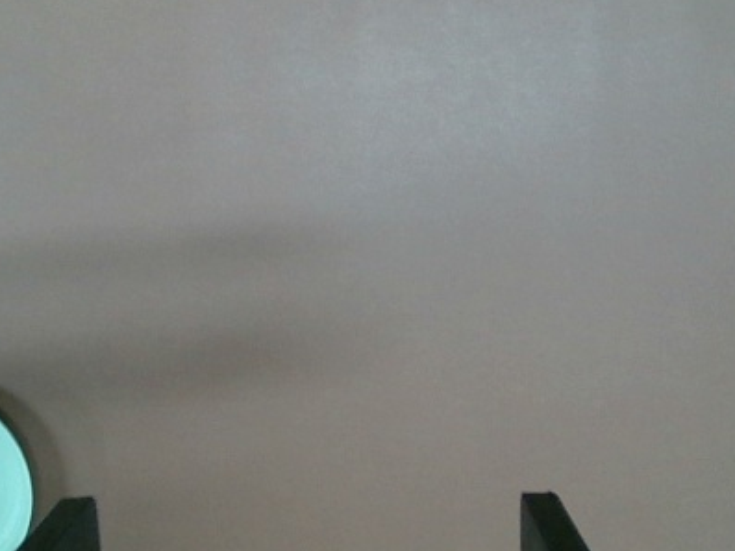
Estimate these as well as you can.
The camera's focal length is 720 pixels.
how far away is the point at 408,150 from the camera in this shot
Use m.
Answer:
0.584 metres
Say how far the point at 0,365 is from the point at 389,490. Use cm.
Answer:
35.1 centimetres
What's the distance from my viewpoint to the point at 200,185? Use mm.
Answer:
583 millimetres
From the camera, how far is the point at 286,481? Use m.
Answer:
0.634 metres
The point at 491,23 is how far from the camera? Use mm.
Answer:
568 millimetres
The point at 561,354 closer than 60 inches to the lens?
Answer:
yes
